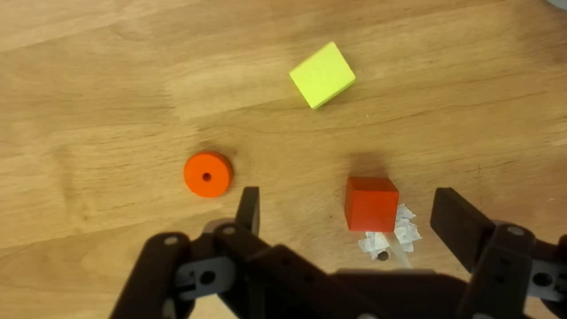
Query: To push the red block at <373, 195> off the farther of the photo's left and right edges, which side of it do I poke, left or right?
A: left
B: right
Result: B
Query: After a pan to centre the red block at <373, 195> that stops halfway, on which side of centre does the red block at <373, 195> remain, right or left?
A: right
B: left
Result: A
